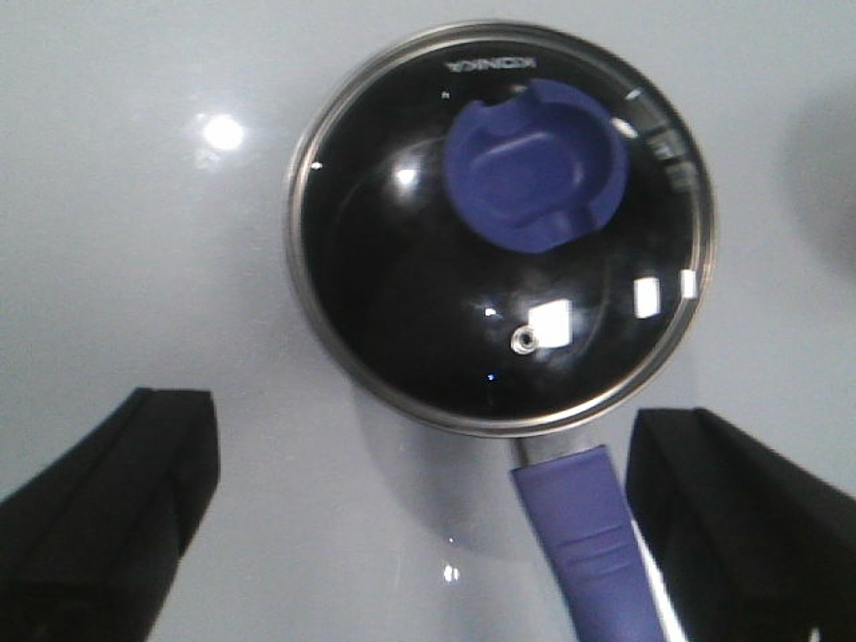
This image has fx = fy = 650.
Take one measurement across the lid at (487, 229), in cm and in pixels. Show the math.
Real span ≈ 17.2 cm
Opposite edges: (288, 229), (712, 229)
Apparent span = 712 - 288 = 424 px
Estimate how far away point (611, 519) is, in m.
0.239
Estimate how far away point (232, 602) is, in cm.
30.4
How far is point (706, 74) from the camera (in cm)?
38.7
